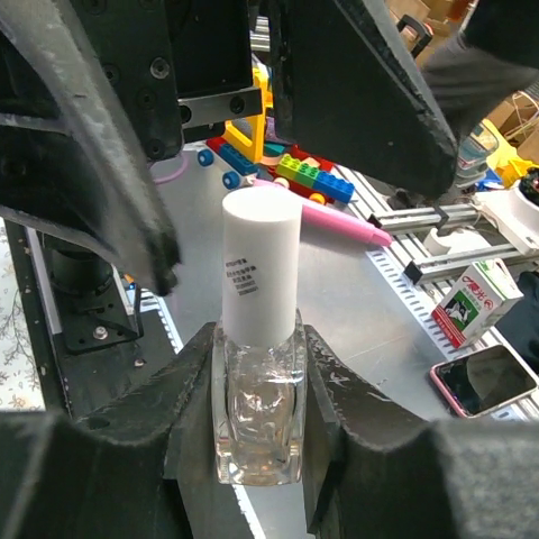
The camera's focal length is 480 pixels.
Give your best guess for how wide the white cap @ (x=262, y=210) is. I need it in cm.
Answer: roughly 1.5 cm
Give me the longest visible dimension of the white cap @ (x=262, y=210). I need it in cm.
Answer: roughly 3.3 cm
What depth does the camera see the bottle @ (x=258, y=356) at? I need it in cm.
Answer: roughly 10.5 cm
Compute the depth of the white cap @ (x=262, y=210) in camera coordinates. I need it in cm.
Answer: roughly 9.1 cm
